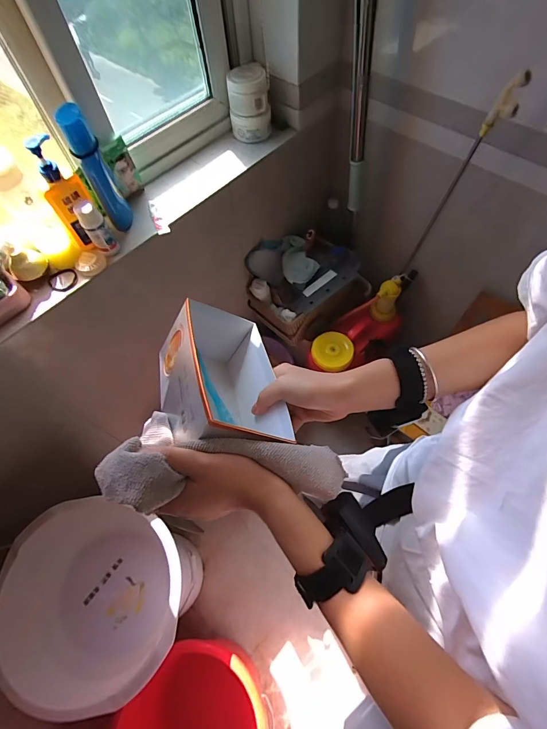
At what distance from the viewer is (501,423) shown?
0.917 ft

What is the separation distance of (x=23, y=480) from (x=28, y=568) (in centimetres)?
19.9

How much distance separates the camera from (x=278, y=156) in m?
0.860

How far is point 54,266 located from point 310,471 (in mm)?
660

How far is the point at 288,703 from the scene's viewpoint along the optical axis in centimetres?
103.5

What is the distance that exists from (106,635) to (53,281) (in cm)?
81.8

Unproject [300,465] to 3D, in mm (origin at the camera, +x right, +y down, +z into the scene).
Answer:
(23, 88, 311)

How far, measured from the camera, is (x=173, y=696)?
45.58 inches

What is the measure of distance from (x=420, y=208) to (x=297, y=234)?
1.148ft

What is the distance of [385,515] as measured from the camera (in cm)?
43.5

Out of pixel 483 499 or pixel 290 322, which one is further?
pixel 290 322

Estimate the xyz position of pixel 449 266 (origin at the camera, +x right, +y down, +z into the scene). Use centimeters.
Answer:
(51.1, -28.3, 103.5)

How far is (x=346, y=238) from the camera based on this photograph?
1.141m

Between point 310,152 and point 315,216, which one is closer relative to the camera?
point 310,152

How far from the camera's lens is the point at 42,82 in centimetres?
58.2

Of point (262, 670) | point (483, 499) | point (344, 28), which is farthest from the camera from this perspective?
point (262, 670)

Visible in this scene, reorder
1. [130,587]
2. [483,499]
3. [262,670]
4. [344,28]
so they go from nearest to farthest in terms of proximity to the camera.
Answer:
1. [483,499]
2. [344,28]
3. [130,587]
4. [262,670]

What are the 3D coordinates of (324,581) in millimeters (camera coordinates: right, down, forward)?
(40, 170, 279)

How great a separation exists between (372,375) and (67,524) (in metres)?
0.875

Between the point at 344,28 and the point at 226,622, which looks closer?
the point at 344,28

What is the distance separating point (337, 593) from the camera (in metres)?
0.274

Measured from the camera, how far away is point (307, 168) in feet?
3.173

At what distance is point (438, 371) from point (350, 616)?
23.6 centimetres
